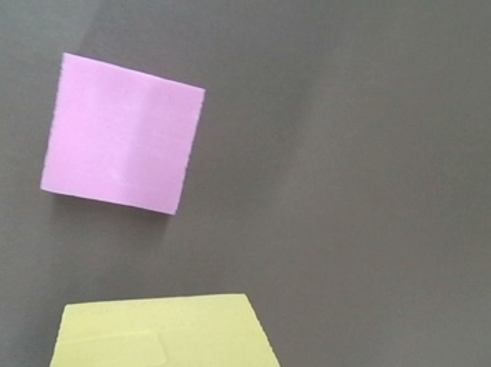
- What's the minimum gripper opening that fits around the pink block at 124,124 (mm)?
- 59mm
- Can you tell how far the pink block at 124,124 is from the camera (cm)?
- 23.1cm
